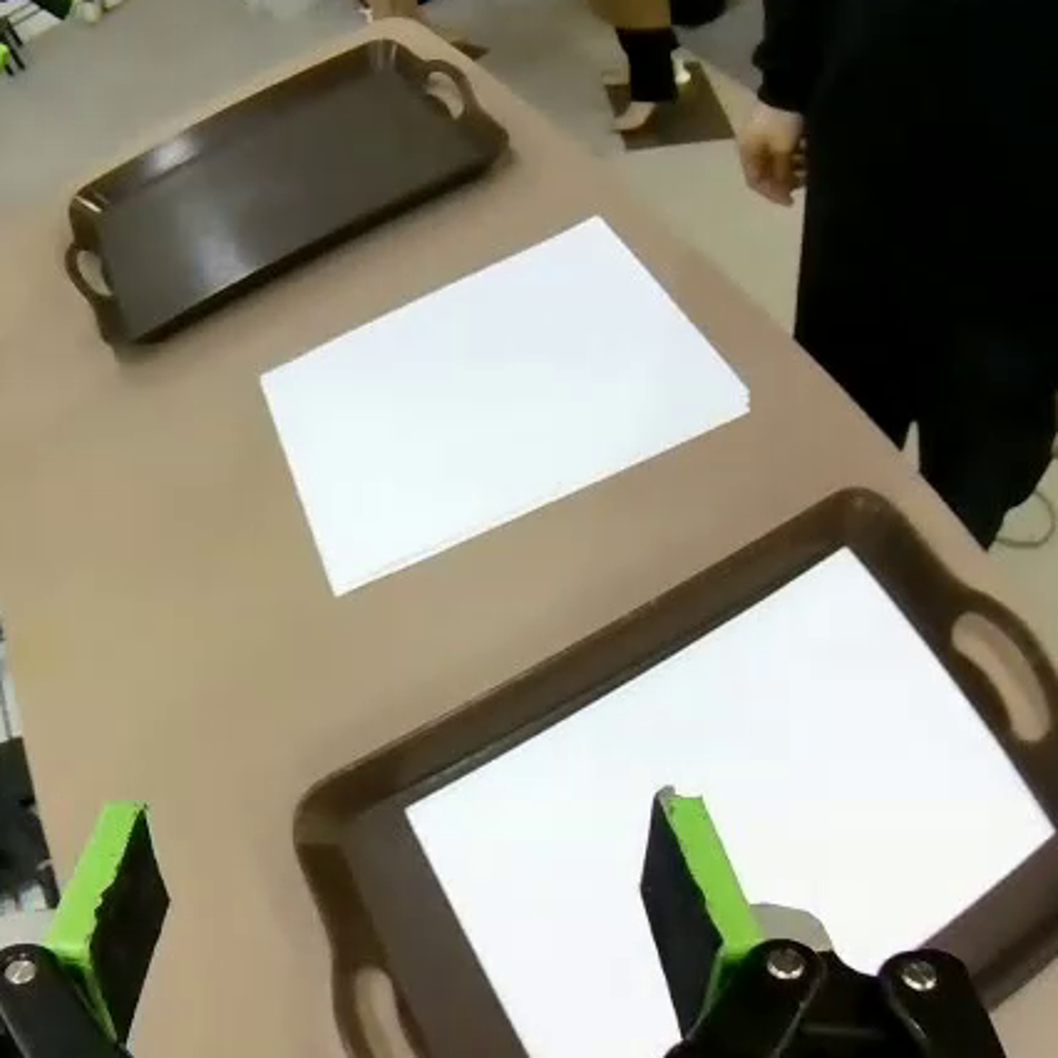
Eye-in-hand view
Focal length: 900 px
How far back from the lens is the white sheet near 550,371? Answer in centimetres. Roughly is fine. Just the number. 61
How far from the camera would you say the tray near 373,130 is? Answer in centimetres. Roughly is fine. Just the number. 81
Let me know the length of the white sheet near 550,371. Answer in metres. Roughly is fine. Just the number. 0.30
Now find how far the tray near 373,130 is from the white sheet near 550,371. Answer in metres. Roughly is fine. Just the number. 0.37
